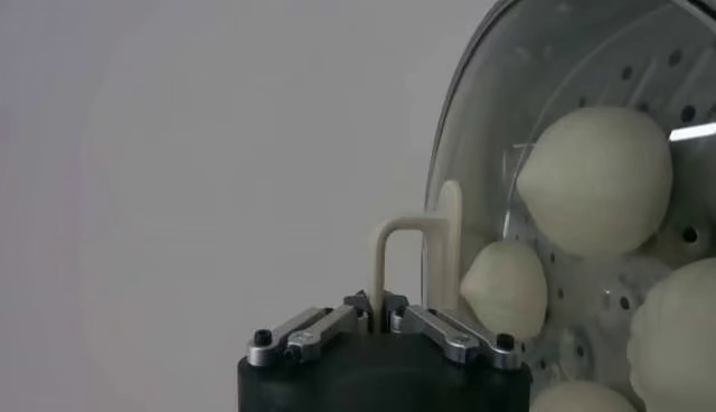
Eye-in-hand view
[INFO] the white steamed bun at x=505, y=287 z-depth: 26.5cm.
